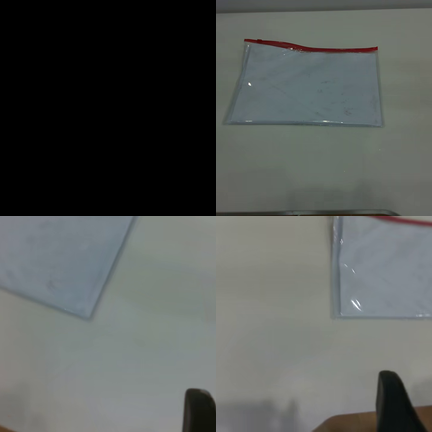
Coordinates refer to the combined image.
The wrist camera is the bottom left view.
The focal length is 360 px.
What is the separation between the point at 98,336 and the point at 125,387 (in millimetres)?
76

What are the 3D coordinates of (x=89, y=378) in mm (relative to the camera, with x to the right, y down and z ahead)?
(-23, 70, 463)

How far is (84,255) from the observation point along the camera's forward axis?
519mm

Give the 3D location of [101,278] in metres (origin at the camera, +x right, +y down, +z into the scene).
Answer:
(-0.009, -0.064, 0.506)

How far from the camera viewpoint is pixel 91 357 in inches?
18.56

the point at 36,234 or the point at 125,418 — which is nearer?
the point at 125,418

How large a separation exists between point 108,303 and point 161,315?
0.242ft

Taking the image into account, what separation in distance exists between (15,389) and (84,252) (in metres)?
0.21

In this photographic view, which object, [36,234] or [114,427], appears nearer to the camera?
[114,427]

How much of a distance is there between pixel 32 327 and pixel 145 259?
0.19 meters

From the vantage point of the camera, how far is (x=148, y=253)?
0.52m

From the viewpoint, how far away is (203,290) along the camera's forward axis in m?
0.49

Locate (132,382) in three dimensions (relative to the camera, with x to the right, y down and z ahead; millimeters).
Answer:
(31, 75, 459)

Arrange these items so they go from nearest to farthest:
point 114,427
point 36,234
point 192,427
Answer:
point 192,427, point 114,427, point 36,234

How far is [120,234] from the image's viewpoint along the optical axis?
0.53 meters

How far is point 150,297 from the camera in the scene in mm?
494

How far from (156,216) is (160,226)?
19 mm

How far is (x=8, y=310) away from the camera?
497 millimetres

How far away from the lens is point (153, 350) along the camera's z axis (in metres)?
0.47

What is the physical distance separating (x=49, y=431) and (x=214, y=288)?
28.8 centimetres

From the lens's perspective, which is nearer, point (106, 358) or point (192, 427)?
point (192, 427)

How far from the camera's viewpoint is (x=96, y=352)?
47.3 centimetres

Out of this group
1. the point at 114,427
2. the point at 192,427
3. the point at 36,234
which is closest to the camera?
the point at 192,427
